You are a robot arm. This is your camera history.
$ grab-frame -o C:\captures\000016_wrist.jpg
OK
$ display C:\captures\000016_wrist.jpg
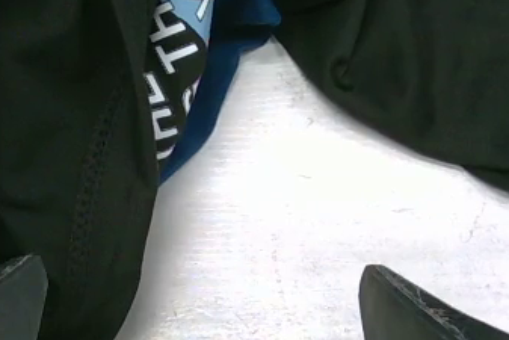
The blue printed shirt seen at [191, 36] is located 7.7 cm from the end effector's fingertips.
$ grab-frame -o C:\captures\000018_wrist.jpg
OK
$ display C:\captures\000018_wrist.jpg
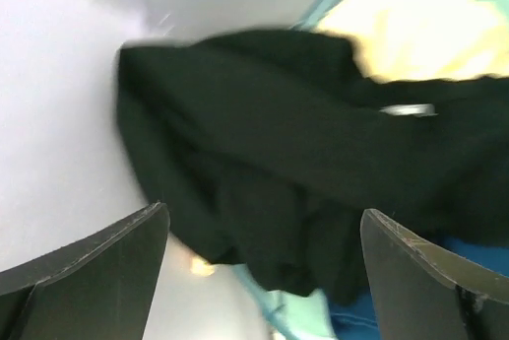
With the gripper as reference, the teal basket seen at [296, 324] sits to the right.
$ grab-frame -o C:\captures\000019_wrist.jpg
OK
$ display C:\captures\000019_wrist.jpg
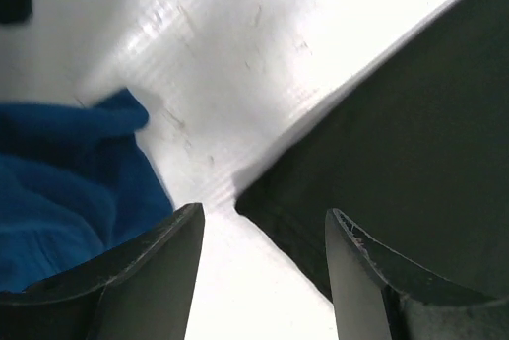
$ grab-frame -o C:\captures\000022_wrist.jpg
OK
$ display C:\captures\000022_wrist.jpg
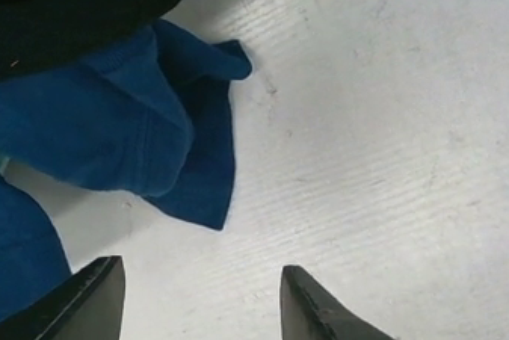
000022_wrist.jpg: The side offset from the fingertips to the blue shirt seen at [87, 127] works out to 4.5 cm to the left.
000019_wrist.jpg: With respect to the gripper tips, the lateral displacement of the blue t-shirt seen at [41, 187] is 7.1 cm to the left.
